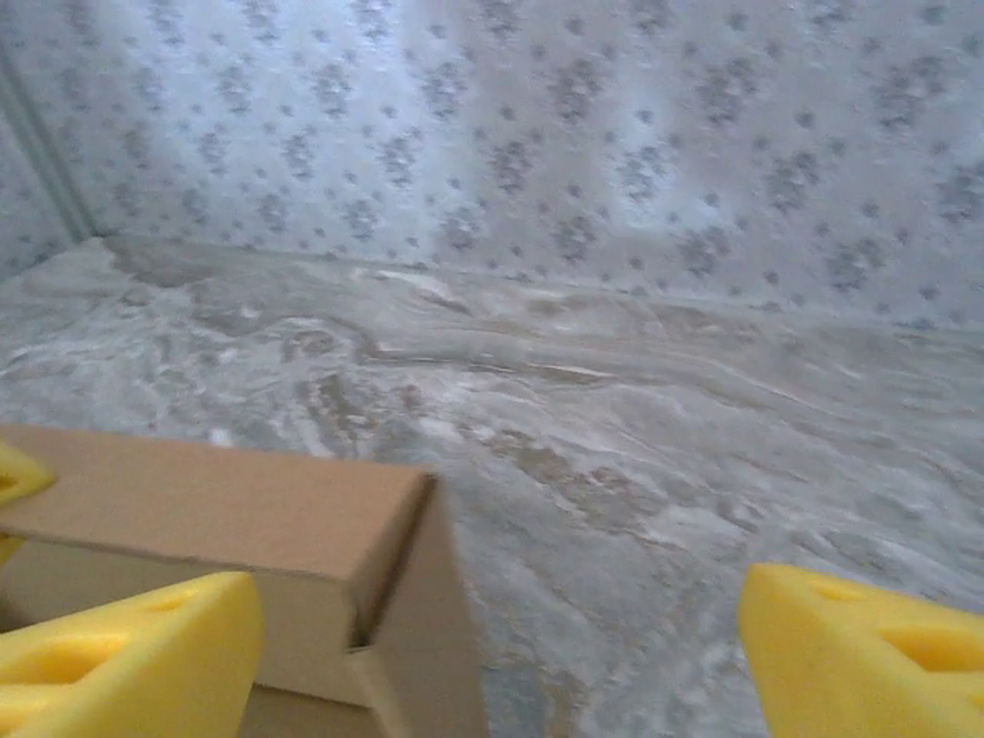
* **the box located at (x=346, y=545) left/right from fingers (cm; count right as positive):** -3.5
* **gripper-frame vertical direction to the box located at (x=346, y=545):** down
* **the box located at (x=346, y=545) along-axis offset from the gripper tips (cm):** 3.9
